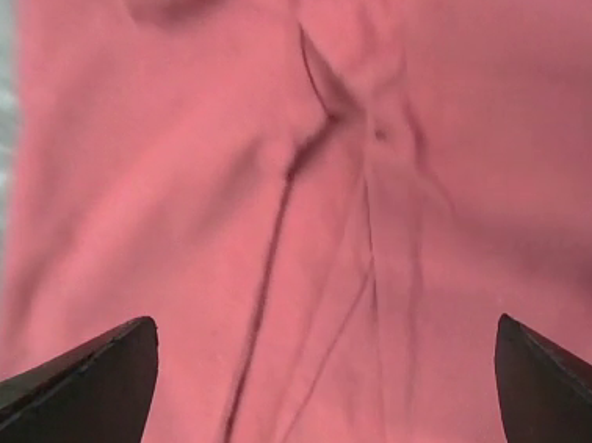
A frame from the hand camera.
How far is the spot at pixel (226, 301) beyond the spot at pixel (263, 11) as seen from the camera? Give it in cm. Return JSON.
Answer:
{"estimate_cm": 4}
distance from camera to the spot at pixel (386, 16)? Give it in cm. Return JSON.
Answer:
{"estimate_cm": 21}
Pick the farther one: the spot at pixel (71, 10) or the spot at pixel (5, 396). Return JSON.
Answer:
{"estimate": "spot at pixel (71, 10)"}
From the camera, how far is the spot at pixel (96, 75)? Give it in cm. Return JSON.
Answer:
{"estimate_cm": 24}
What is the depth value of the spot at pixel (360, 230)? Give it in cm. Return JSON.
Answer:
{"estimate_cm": 23}
